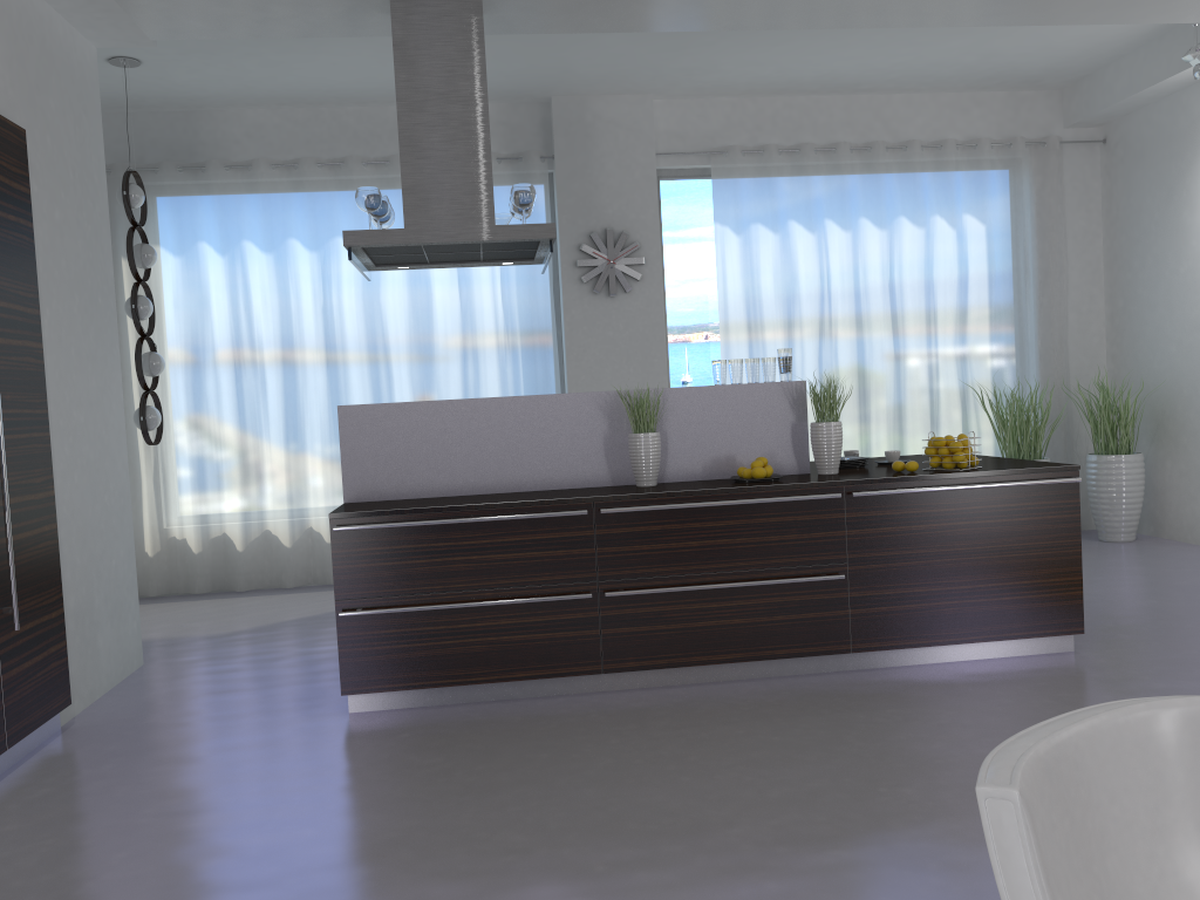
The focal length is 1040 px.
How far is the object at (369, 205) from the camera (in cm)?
493.3
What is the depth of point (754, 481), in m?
4.735
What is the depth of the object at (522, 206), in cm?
505.3
